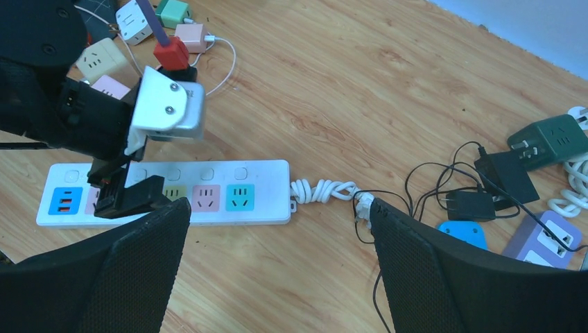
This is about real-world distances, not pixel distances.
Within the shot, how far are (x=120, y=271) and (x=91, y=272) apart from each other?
1.4 cm

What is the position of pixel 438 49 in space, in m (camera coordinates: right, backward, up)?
(0.247, -0.497, 0.193)

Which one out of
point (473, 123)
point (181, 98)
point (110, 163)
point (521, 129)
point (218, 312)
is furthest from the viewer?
point (473, 123)

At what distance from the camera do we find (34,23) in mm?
163

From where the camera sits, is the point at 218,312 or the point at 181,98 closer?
the point at 181,98

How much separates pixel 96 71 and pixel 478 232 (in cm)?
53.6

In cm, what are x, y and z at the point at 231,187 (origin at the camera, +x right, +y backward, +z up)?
(-7.4, -36.9, -2.8)

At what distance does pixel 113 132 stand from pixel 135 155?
0.112 ft

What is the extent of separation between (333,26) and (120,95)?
0.349m

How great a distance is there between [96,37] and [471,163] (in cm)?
60.9

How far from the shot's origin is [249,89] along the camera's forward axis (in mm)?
457

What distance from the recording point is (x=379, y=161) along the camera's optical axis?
42.2 cm

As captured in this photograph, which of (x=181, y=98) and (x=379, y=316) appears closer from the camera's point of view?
(x=181, y=98)

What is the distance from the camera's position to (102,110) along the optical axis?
0.249 m

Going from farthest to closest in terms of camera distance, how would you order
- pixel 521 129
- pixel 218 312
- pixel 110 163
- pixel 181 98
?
pixel 521 129, pixel 218 312, pixel 110 163, pixel 181 98

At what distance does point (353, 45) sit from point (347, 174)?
228mm

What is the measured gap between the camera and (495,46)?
50.4 centimetres

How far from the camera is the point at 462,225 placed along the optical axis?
37.7cm

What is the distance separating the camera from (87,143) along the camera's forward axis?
0.247m

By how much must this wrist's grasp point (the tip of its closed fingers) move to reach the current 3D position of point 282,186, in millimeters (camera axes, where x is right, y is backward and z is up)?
(-5, -223, -7)

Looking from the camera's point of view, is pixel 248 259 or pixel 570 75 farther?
pixel 570 75

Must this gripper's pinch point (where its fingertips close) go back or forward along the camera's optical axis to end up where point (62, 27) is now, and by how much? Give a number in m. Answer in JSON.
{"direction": "forward", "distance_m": 0.024}

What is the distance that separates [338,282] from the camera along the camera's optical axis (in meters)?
0.364

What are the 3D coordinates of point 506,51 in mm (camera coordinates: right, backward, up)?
(364, -500, 191)

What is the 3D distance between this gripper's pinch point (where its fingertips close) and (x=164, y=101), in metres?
0.123

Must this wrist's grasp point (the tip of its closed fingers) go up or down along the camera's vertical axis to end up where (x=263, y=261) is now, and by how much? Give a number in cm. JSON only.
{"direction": "down", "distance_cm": 10.0}

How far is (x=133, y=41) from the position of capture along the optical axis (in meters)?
0.468
